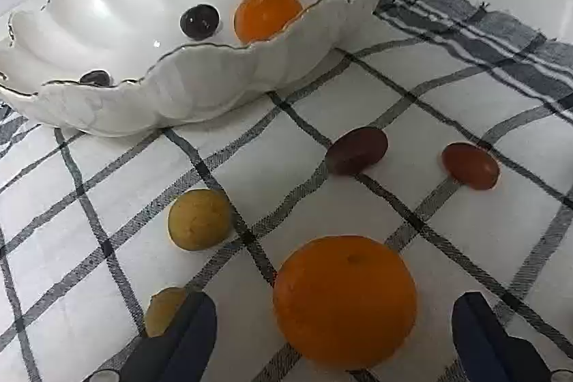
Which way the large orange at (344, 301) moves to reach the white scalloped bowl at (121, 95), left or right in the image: left.
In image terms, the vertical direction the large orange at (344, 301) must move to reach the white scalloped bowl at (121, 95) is up.
